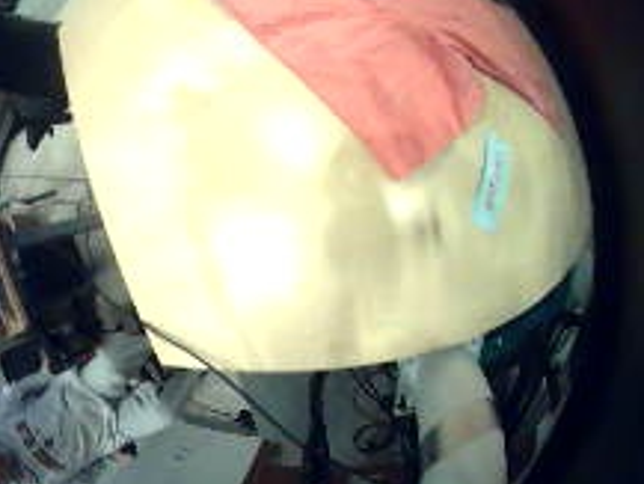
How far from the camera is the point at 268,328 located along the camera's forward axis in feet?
0.82

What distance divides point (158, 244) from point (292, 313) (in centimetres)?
18.9

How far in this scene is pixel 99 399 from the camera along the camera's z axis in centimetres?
41.3

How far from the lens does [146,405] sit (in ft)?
1.69

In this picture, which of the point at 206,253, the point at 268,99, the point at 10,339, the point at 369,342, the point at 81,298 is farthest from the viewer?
the point at 81,298

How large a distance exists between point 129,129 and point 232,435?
190.3 centimetres

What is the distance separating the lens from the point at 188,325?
0.838 feet

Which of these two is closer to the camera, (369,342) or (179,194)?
(179,194)

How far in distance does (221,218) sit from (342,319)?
17.0cm

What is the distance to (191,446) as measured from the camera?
1.04m

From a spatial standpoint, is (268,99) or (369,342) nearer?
(268,99)

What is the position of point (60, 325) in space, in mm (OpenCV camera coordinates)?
(-1869, 697, 795)

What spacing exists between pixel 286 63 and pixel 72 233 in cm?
116.0

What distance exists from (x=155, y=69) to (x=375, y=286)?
0.35 metres

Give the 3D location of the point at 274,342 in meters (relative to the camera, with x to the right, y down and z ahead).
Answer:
(-0.048, 0.121, 0.256)

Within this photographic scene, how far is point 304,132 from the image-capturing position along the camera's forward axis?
0.674 feet

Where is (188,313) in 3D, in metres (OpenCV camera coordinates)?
(-0.168, 0.099, 0.251)

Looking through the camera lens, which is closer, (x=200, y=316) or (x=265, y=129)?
(x=265, y=129)

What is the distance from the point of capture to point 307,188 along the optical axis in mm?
217

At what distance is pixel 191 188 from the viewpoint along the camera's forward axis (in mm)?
214

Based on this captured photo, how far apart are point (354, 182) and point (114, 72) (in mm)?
350

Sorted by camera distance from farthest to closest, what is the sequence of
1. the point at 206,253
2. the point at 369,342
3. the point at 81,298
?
the point at 81,298 > the point at 369,342 > the point at 206,253

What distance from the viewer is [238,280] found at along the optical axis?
0.24 metres
